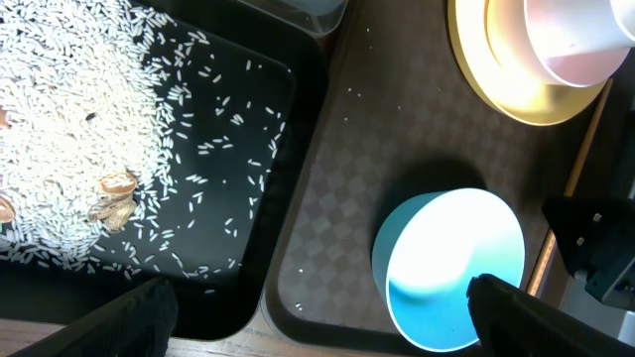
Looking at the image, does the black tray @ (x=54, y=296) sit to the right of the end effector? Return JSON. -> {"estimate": false}
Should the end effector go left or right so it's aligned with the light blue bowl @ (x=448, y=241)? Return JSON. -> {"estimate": "right"}
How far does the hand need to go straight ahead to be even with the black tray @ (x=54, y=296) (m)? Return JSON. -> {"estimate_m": 0.065}
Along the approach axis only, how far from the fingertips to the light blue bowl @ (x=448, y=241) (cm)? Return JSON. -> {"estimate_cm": 15.1}
